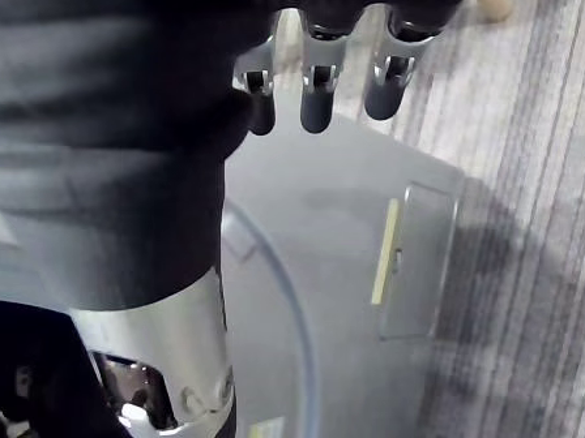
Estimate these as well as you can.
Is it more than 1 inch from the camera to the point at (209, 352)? Yes
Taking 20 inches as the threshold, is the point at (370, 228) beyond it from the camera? No
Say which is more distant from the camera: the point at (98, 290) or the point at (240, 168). The point at (240, 168) is the more distant one.
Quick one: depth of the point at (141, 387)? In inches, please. That's 2.9 inches.
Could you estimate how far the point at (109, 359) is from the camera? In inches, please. 2.8 inches, roughly.
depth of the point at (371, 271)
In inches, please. I'd say 12.7 inches.
